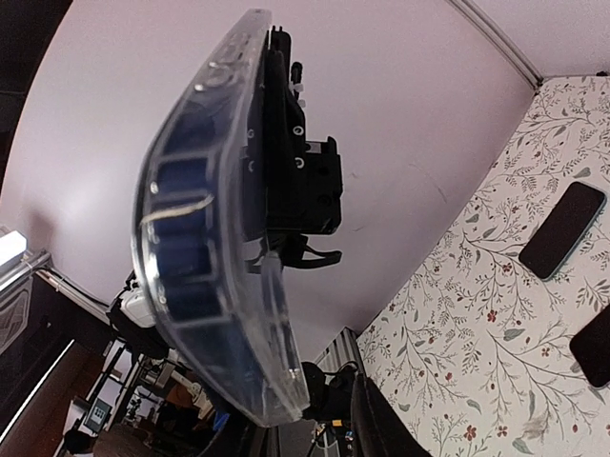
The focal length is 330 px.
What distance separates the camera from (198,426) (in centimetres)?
311.9

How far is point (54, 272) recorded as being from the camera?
641 mm

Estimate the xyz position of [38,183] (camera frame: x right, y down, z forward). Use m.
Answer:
(-0.625, -0.101, 0.573)

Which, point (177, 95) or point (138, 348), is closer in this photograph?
point (138, 348)

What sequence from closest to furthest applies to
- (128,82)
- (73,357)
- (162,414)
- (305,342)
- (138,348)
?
1. (138,348)
2. (128,82)
3. (305,342)
4. (162,414)
5. (73,357)

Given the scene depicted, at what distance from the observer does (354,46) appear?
542 mm

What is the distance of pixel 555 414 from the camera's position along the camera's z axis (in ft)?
0.75

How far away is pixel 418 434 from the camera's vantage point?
0.37 m

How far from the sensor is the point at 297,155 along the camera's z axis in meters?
0.18

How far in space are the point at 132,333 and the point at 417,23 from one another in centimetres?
73.6

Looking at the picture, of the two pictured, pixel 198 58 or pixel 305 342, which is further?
pixel 305 342

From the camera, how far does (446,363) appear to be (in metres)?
0.42

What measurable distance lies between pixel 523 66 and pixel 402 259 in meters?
0.52

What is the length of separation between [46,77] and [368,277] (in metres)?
0.85

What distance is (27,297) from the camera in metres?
2.82

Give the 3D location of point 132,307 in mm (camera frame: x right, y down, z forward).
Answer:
(-232, 107, 380)

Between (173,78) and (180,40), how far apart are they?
0.250 ft
